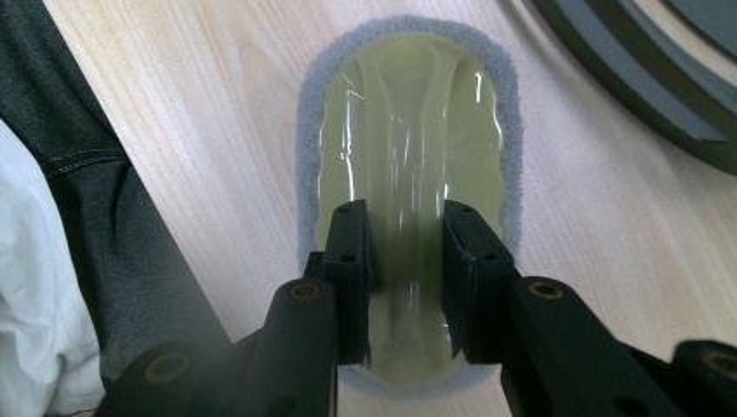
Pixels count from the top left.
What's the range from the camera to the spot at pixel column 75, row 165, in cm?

Roughly 26.1 cm

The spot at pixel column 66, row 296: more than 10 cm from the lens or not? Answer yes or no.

Yes

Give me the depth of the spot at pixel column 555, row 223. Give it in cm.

Roughly 15.5 cm

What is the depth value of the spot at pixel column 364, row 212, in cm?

Roughly 9.6 cm

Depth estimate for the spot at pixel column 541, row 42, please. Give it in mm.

Roughly 144 mm

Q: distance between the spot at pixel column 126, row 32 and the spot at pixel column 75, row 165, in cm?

Roughly 14.9 cm

